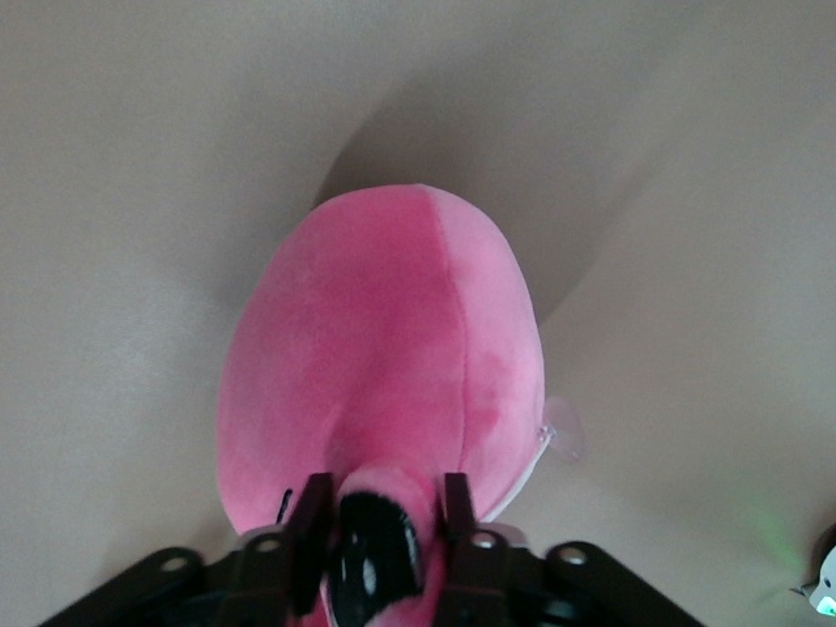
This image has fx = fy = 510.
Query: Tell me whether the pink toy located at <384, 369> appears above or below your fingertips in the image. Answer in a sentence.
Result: In the image, the pink toy located at <384, 369> is above the fingertips.
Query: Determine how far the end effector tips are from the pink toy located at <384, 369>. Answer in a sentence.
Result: From the end effector fingertips to the pink toy located at <384, 369> it is 4.4cm.
